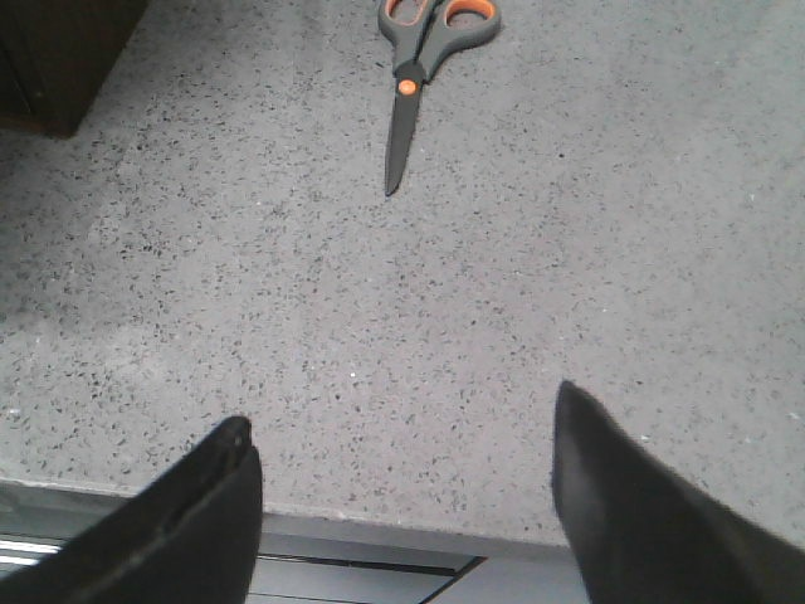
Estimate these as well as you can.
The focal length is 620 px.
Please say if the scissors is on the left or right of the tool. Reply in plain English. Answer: From what I can see, right.
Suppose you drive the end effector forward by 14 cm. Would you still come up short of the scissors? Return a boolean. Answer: true
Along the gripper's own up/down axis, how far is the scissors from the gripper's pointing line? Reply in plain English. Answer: Go 7.9 cm up.
